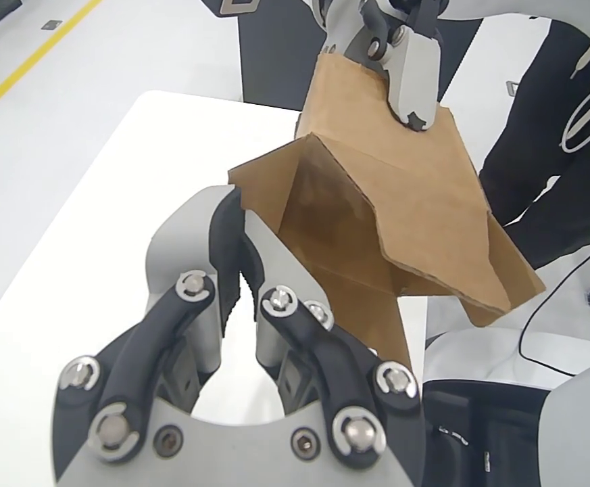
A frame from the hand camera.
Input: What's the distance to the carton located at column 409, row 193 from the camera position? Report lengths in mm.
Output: It's about 132 mm away.
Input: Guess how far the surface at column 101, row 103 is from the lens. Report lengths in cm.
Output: Estimated at 152.2 cm.
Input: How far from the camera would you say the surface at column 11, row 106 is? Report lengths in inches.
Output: Looks like 57.8 in.
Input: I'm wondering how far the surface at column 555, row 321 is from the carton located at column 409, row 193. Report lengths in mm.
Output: Roughly 1434 mm in a straight line.
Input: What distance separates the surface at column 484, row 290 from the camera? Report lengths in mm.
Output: Its depth is about 126 mm.
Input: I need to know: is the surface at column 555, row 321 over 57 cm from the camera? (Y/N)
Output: Y
